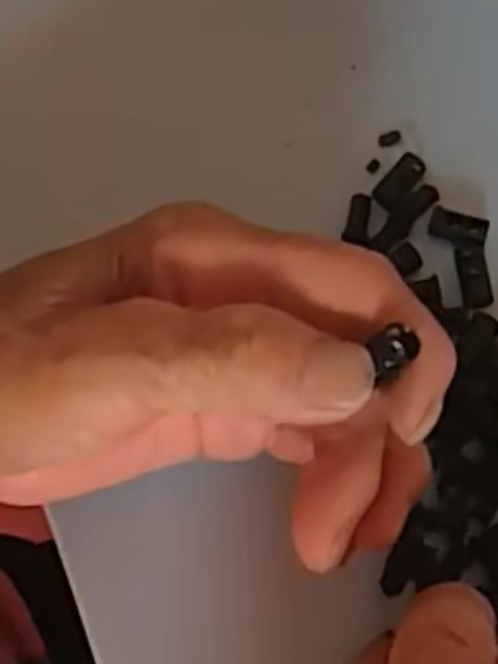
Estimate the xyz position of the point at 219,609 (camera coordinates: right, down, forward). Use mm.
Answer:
(-8, 87, 323)

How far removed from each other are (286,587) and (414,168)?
14.2 centimetres

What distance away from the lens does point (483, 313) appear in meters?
0.273

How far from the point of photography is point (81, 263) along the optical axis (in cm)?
21.4

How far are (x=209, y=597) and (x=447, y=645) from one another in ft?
0.456

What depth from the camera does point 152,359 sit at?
0.640 ft

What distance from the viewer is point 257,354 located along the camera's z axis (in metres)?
0.195

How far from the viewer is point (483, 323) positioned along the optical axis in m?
0.271

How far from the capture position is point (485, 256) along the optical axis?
0.927ft

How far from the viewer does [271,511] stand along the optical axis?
0.320m

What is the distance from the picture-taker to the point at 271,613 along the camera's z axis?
12.77 inches

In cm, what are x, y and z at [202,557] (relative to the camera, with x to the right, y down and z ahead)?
(-1.3, 7.1, 32.0)

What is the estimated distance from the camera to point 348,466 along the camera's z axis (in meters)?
0.207

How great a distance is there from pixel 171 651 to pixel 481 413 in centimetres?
12.9

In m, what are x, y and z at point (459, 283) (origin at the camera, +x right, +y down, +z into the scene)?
(0.063, -0.014, 0.282)

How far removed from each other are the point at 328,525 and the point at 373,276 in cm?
5.2
